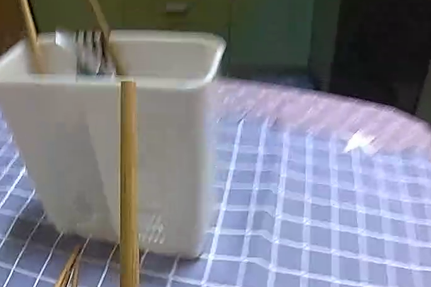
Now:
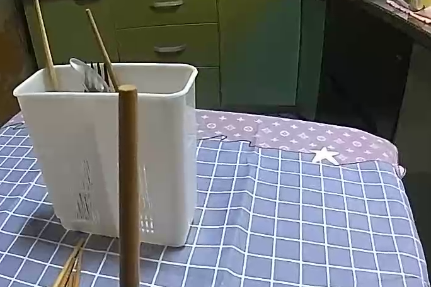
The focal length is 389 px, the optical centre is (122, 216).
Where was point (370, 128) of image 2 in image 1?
[393, 99]
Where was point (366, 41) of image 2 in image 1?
[387, 7]
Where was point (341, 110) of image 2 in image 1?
[359, 75]
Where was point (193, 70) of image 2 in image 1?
[215, 49]
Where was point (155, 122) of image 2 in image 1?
[168, 119]
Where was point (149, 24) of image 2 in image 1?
out of view
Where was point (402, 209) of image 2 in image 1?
out of view
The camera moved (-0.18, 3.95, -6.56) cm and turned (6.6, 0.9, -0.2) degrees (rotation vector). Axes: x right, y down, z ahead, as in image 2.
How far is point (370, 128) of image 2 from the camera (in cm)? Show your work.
In image 1: (393, 99)
Lens distortion: too large to triangulate
Estimated depth: about 105.6 cm
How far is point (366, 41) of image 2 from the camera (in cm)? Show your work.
In image 1: (387, 7)
Lens distortion: too large to triangulate
Estimated depth: about 96.0 cm
